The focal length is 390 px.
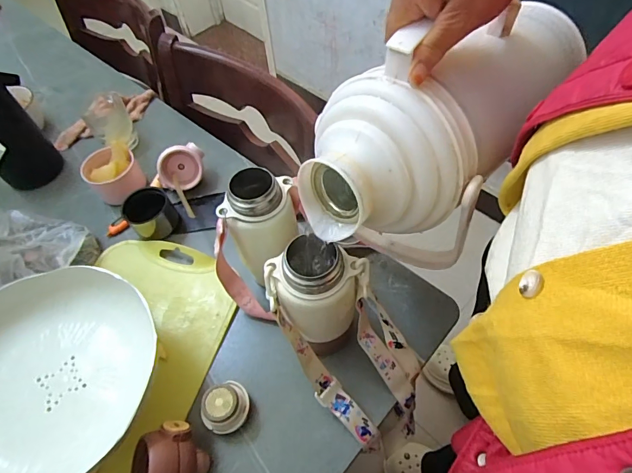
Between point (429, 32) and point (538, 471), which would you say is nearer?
point (538, 471)

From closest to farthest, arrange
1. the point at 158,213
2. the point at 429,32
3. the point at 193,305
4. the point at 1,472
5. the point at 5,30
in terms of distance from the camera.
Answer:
the point at 429,32
the point at 1,472
the point at 193,305
the point at 158,213
the point at 5,30

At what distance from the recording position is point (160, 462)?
1.235ft

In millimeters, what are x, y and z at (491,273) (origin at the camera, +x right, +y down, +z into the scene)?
(139, 29, 306)

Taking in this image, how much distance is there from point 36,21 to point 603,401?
1351mm

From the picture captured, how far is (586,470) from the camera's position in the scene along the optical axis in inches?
5.99

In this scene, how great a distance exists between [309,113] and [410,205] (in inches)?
12.85

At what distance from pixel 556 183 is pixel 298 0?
1.572m

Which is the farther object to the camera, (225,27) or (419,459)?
(225,27)

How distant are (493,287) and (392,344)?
0.173 m

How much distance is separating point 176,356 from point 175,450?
13.4 centimetres

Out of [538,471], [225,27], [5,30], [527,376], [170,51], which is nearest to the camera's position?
[538,471]

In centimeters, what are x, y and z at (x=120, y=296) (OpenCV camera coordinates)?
(-23.5, 7.2, 46.6)

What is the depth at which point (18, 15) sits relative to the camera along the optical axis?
3.399 ft

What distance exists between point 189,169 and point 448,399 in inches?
37.96

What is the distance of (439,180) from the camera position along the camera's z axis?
310 millimetres

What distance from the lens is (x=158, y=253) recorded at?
58.0 cm

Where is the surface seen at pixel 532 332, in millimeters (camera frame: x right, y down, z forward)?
(110, 49, 196)

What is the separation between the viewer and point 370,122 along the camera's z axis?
31.0 centimetres

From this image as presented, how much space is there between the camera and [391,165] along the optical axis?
0.997ft

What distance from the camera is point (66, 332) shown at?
0.456 metres

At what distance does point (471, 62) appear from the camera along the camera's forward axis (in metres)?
0.354

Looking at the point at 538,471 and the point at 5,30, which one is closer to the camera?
the point at 538,471
